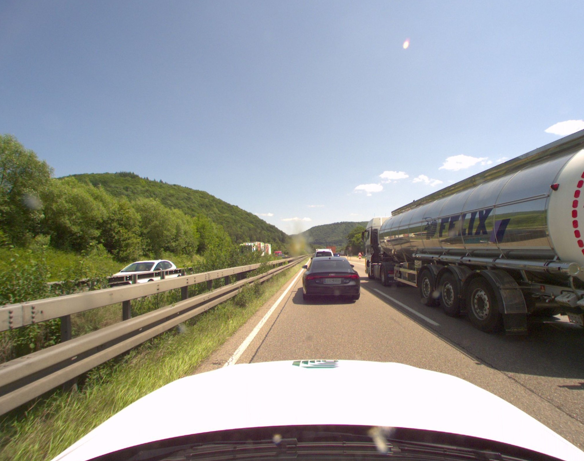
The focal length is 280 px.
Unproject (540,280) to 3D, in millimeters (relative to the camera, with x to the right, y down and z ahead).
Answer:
(4059, 810, 4287)

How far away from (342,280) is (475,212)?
12.8ft

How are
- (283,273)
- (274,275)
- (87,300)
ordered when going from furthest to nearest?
(283,273), (274,275), (87,300)

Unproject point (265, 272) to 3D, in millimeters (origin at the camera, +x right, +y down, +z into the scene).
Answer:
(-1106, 1796, 12099)

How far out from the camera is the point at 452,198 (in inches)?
277

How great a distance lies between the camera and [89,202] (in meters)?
32.3

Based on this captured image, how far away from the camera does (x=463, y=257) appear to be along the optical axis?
5.94 metres

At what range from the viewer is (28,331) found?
3179mm

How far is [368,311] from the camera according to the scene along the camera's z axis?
6.91 m

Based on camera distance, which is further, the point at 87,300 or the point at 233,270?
the point at 233,270

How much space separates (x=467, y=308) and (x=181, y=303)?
223 inches

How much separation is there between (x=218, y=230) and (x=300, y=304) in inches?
2770

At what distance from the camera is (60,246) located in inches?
1272

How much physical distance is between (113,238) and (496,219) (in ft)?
141

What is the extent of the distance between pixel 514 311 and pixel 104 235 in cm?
4421

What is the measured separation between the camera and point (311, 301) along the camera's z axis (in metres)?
8.52

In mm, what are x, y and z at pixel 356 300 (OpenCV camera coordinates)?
(2037, 2166, 8514)

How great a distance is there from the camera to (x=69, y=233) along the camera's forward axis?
3424 cm

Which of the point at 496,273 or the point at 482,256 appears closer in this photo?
the point at 496,273

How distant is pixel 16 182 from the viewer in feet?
83.5

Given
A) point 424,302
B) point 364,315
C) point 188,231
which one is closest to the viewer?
point 364,315

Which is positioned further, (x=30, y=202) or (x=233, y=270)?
(x=30, y=202)

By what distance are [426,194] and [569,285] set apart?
5.40 m
